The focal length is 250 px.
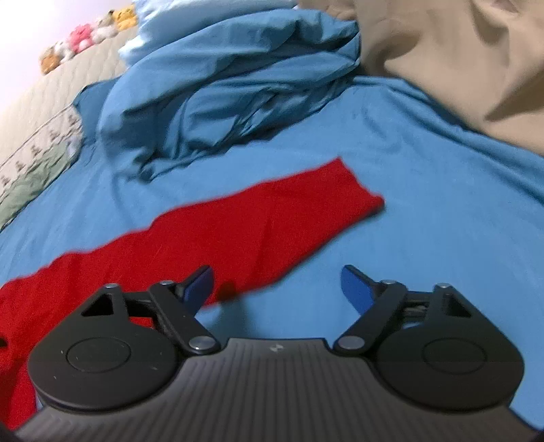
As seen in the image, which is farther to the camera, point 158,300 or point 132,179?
point 132,179

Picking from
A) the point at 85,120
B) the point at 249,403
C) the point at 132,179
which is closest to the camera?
the point at 249,403

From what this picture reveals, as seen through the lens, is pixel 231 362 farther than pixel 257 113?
No

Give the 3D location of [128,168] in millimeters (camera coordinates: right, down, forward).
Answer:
(-235, -88, 345)

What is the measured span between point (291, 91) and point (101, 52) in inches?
58.74

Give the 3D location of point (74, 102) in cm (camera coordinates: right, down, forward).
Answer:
(-116.0, -70.1, 98.1)

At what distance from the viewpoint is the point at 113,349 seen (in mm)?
50

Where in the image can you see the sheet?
(424, 221)

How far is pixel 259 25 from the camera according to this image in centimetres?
37.8

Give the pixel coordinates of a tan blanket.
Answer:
(458, 61)

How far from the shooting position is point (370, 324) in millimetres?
68

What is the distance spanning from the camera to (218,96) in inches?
14.34

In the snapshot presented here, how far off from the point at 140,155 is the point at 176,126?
7.3 cm

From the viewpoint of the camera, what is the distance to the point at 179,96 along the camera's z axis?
356mm

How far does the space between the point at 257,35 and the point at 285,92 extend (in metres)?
0.137

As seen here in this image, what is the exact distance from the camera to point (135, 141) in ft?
1.160

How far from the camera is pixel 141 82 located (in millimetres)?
322

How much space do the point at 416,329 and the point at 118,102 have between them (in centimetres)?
45.4

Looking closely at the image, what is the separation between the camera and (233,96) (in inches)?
14.78
